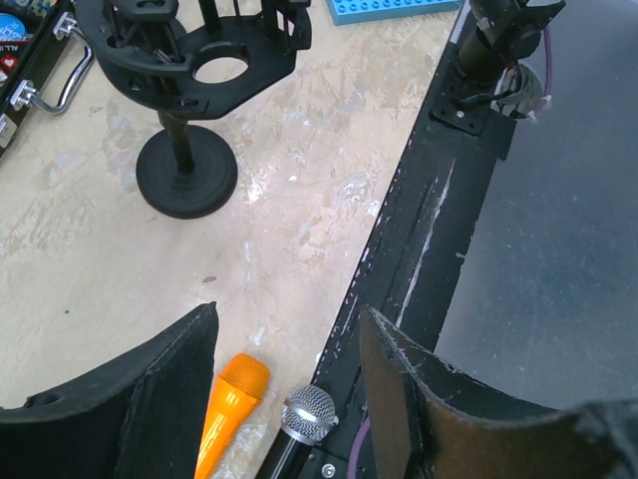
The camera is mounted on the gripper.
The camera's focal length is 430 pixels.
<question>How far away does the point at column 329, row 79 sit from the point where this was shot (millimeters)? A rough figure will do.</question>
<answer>Approximately 549 mm.</answer>
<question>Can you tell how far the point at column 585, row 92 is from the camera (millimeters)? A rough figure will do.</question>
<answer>Approximately 605 mm.</answer>
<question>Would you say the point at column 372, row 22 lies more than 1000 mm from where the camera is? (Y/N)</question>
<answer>N.</answer>
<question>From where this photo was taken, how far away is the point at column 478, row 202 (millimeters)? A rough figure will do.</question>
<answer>Approximately 527 mm.</answer>
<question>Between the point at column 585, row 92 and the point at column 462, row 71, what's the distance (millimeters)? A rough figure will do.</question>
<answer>Approximately 193 mm.</answer>
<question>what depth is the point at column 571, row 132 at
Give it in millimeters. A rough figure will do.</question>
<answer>Approximately 581 mm.</answer>
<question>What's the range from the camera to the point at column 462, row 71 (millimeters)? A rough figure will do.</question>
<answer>Approximately 563 mm.</answer>
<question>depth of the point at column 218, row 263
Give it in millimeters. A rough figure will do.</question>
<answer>Approximately 460 mm.</answer>
